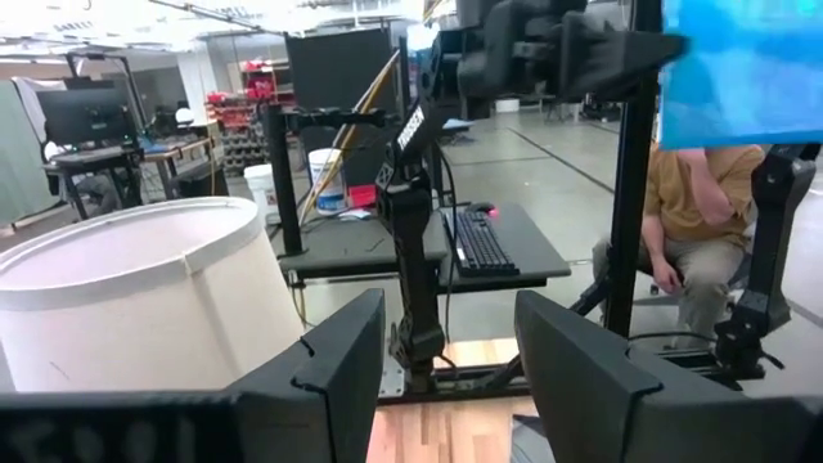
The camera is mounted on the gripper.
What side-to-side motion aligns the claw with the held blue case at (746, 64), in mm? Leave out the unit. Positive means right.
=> +192
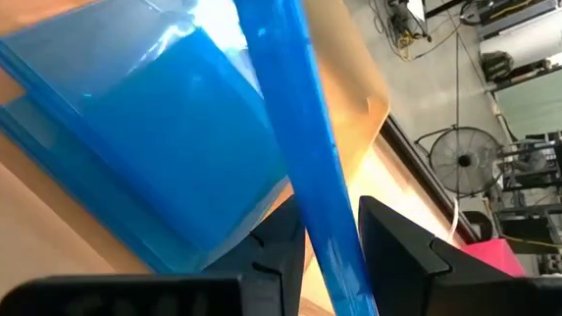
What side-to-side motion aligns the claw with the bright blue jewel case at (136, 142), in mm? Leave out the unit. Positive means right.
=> -91
